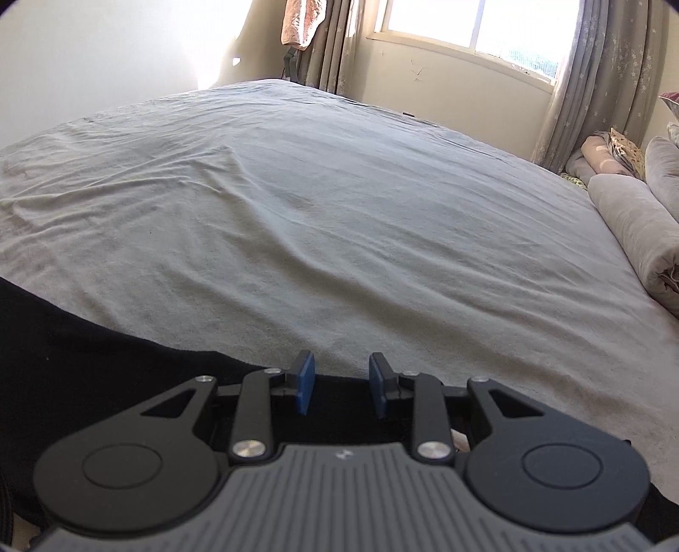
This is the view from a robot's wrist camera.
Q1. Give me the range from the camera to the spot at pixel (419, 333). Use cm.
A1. Depth: 20 centimeters.

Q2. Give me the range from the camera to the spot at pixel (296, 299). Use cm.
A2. Depth: 21 centimeters.

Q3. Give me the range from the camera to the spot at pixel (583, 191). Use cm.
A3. Depth: 86 centimeters.

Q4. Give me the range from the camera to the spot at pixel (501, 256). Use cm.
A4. Depth: 32 centimeters.

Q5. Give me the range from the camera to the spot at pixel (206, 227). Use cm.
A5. Depth: 26 centimeters.

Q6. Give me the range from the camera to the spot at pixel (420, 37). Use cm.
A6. Depth: 166 centimeters.

